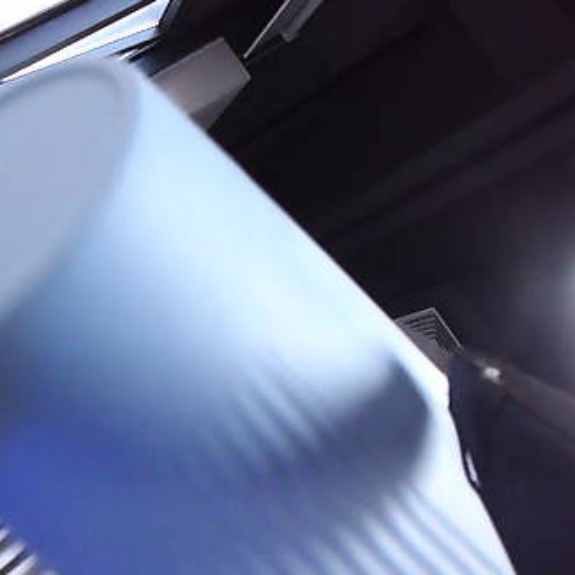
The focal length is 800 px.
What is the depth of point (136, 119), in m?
0.112
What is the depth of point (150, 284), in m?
0.104
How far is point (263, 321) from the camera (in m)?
0.110
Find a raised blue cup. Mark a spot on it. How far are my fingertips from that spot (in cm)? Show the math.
Where the fingertips would meet: at (180, 377), depth ≈ 13.3 cm
Raised blue cup: at (131, 358), depth ≈ 10.3 cm
Forward = object depth - fingertip depth = 10.3 - 13.3 = -3.0 cm
Right of the fingertips ≈ -0.6 cm
Down from the fingertips ≈ -0.8 cm
Total distance = √(forward² + right² + down²) = √((-3.0)² + (-0.6)² + (-0.8)²) = 3.2 cm
